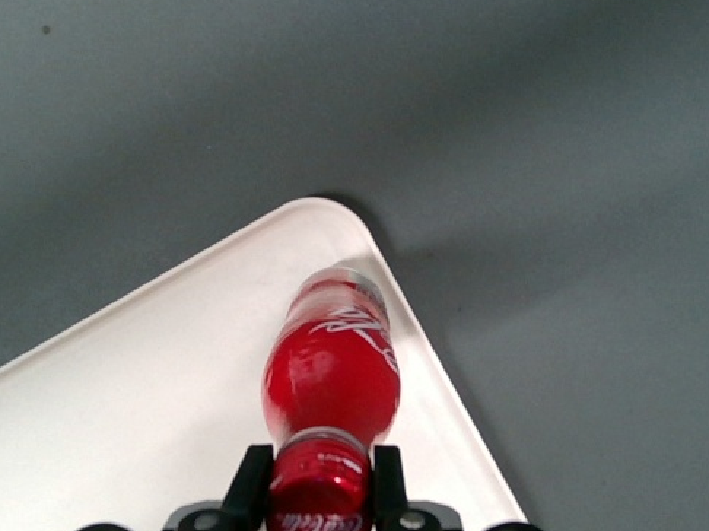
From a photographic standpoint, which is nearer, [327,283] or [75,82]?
[327,283]

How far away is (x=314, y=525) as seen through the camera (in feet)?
0.43

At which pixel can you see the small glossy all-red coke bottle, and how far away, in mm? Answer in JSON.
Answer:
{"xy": [331, 371], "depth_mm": 181}

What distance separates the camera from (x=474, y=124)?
11.96 inches

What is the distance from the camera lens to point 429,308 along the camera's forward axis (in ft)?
1.05

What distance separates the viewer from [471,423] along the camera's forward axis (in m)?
0.32

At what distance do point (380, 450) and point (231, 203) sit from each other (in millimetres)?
206

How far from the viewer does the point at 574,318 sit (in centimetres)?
31.6

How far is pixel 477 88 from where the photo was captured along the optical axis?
0.988ft

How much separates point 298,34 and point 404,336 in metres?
0.17

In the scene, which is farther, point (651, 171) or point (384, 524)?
point (651, 171)

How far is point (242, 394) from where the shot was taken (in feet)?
1.08

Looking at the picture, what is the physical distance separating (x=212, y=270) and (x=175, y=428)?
10.0 centimetres

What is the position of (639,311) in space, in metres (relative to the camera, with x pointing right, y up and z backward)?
(0.160, -0.026, -0.314)

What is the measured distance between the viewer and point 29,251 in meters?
0.32

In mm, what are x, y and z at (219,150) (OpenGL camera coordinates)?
(-74, 63, -312)

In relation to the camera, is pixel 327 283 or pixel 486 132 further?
pixel 486 132

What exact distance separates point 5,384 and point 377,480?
304 millimetres
